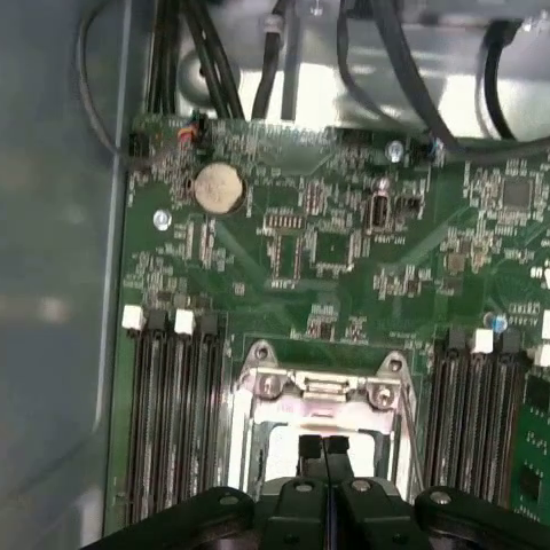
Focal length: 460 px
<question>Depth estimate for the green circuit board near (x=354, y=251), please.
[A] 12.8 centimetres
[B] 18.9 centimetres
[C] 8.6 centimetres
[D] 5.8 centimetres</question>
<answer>B</answer>
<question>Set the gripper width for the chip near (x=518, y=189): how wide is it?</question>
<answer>1.2 centimetres.</answer>
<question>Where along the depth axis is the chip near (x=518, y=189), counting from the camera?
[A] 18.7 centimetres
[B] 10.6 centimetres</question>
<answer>A</answer>
